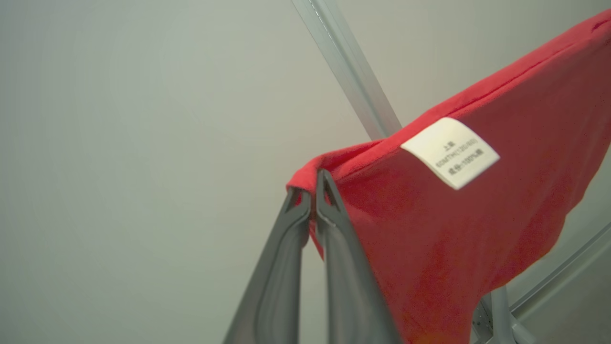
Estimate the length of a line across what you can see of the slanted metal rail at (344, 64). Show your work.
True span ≈ 5.8 cm
Opposite edges: (332, 72), (363, 54)
Span in pixels = √((363 − 332)² + (72 − 54)²) = 36 px
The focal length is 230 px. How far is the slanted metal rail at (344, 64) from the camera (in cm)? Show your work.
Distance from the camera = focal length × true span / span in pixels = 230 × 5.8 / 36 = 37.1 cm
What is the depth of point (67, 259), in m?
0.304
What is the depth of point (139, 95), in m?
0.310
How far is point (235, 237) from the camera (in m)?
0.369
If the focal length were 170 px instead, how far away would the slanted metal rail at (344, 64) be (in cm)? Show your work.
Distance from the camera = focal length × true span / span in pixels = 170 × 5.8 / 36 = 27.4 cm
